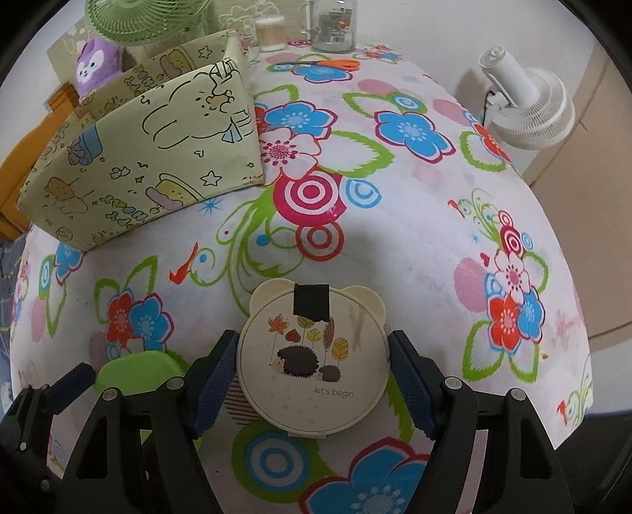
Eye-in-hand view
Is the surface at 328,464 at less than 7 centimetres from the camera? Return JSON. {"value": false}
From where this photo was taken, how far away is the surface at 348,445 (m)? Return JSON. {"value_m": 0.105}
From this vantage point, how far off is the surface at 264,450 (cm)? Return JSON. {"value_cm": 10.4}
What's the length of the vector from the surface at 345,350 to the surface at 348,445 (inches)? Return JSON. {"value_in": 2.2}
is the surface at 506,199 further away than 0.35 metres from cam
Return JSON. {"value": false}
